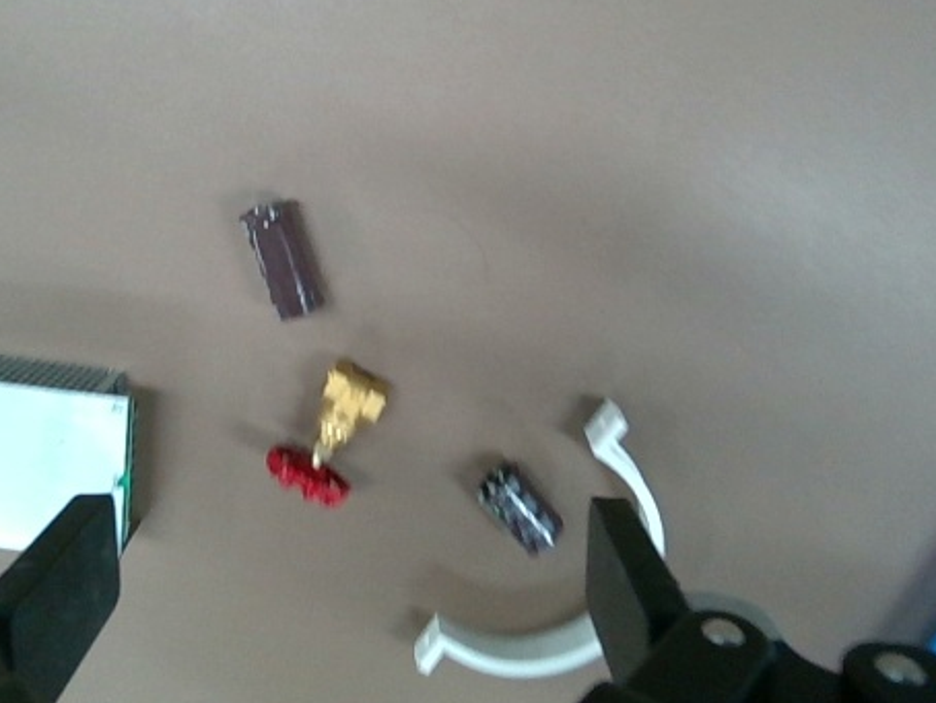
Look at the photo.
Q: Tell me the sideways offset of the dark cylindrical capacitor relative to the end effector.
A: 5.5 cm left
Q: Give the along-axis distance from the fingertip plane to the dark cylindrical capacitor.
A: 26.9 cm
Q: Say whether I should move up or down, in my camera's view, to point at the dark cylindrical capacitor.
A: up
